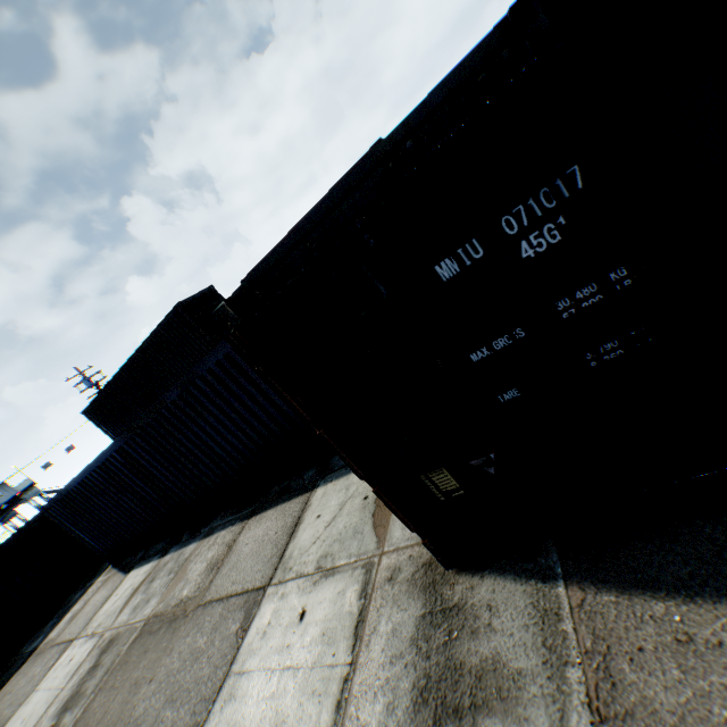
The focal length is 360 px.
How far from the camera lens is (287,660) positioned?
3.79 metres

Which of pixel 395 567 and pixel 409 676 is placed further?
pixel 395 567

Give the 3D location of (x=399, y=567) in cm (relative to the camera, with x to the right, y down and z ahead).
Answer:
(37, 211, 376)

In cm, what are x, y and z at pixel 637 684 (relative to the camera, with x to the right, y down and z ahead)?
(148, 174, 197)

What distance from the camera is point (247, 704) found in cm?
369

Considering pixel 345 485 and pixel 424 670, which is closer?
pixel 424 670

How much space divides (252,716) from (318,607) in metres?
1.05

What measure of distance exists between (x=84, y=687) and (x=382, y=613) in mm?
6964

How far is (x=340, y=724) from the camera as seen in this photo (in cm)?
289

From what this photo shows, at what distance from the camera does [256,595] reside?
513cm

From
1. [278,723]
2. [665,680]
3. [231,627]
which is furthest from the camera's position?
[231,627]

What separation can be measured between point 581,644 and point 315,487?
16.0 feet

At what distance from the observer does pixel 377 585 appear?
3762 millimetres

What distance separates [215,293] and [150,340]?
151 inches

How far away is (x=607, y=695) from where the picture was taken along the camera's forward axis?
2012mm

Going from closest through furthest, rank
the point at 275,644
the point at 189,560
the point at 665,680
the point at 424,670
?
the point at 665,680 < the point at 424,670 < the point at 275,644 < the point at 189,560

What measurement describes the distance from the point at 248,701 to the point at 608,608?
3.61 meters

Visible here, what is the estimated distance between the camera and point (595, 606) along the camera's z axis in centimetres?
237

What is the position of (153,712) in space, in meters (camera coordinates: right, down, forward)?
(-2.66, 4.44, 4.62)

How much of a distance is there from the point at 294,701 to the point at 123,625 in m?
6.60

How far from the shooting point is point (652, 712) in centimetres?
185

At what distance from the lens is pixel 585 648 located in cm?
223

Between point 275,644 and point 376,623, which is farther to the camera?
point 275,644
